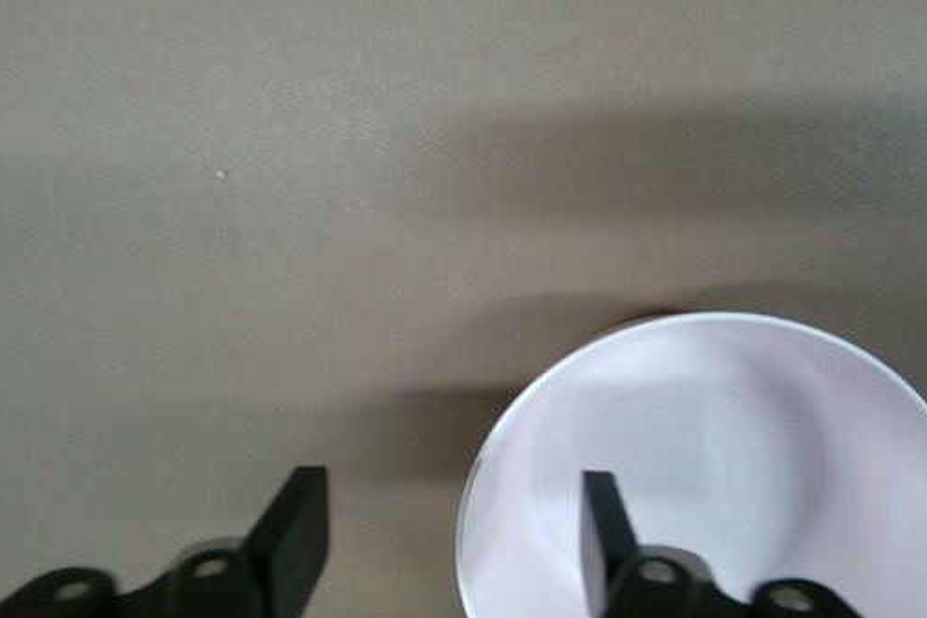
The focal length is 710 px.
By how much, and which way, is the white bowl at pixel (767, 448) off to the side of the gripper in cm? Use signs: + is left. -8.5
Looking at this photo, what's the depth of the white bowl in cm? 19.5
